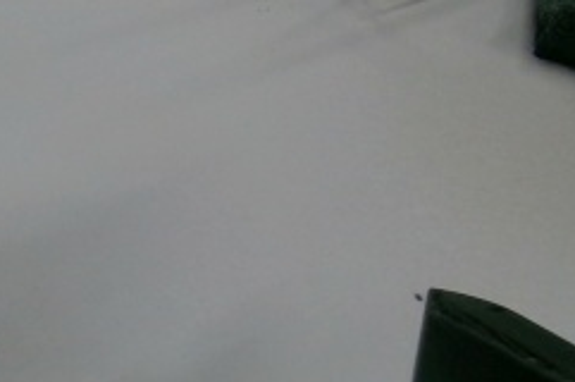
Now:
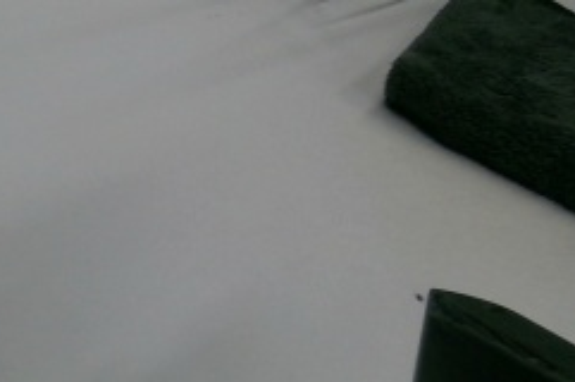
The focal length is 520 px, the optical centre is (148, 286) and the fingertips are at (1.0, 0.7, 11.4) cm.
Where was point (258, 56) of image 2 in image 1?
[308, 48]
